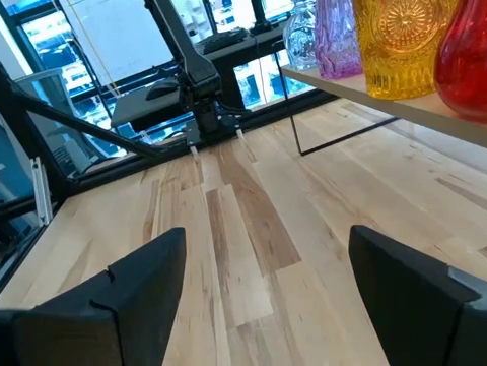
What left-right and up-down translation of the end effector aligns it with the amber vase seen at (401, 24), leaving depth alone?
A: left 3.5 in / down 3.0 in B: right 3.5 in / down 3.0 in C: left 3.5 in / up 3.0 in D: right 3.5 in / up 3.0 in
D
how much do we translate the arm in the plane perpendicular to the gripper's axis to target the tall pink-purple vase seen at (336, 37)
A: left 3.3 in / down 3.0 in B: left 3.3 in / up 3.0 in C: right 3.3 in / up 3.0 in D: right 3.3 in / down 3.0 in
C
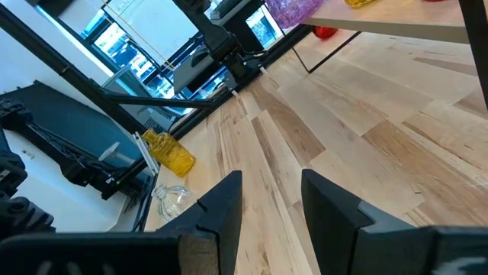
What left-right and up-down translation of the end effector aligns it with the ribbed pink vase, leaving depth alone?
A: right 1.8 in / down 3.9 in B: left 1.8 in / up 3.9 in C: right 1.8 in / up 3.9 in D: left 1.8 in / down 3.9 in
C
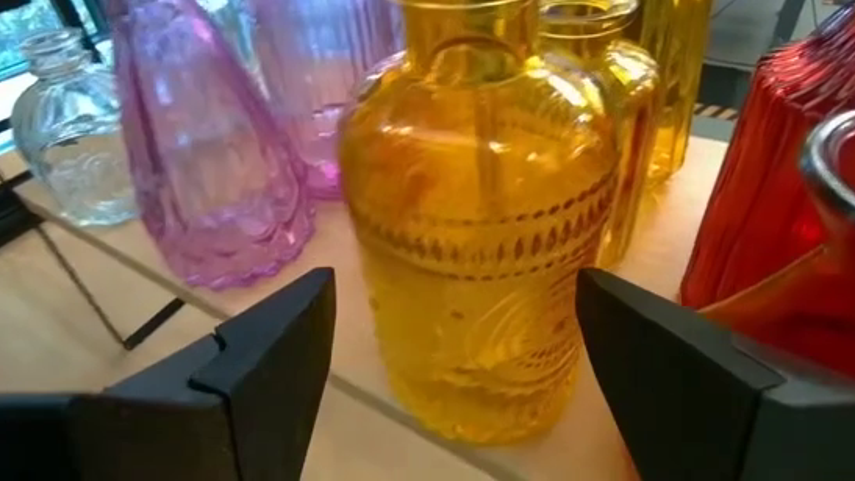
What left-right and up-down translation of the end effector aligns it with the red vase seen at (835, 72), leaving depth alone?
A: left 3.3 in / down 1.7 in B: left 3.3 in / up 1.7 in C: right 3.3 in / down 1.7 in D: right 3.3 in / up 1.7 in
D
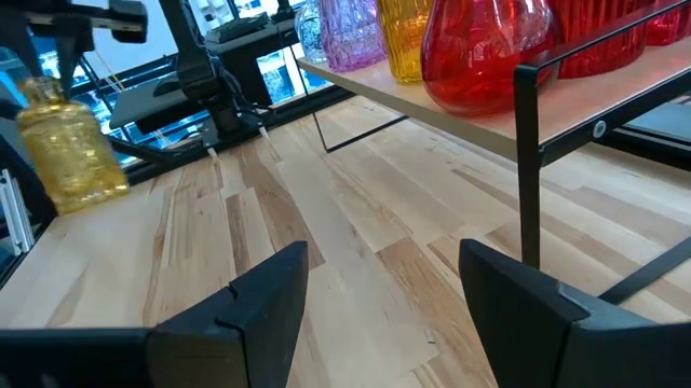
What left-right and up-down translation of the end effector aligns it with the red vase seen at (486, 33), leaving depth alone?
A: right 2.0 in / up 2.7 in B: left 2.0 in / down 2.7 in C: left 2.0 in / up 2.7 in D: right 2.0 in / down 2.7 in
A
